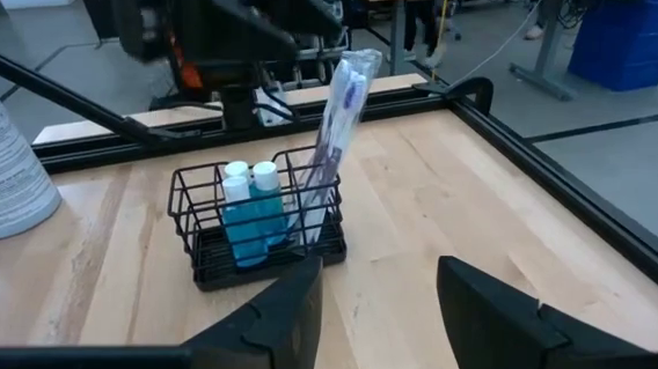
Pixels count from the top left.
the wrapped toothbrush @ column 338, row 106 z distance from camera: 0.32 m
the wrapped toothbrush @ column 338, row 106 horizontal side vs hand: left
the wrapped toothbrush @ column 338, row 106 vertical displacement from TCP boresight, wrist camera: up by 0.02 m
